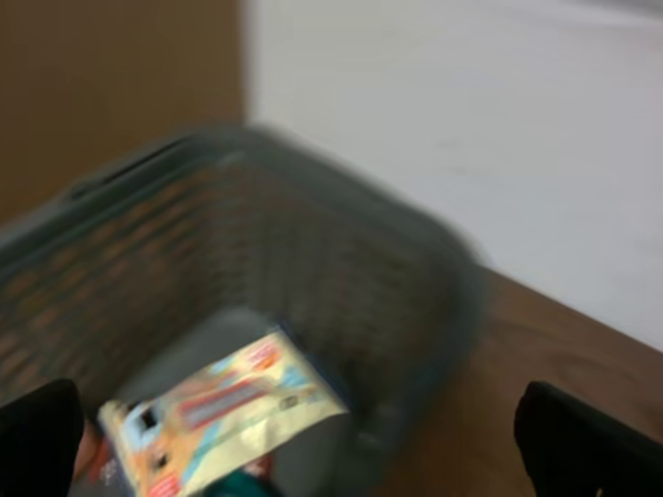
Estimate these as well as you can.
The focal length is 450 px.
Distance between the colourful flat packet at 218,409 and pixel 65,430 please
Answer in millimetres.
367
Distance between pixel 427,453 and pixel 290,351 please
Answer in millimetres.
188
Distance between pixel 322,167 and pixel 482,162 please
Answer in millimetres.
296
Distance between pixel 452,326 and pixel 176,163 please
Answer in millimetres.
283
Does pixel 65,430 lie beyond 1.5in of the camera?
yes
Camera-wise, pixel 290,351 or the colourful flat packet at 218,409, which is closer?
colourful flat packet at 218,409
